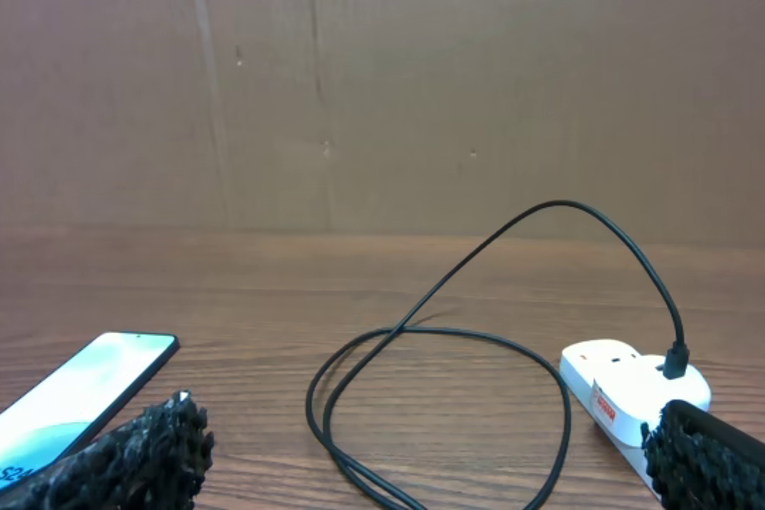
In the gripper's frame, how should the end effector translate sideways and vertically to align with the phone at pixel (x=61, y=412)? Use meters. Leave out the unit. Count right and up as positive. [-0.271, -0.170]
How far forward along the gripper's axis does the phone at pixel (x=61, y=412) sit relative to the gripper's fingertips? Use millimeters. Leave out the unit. 177
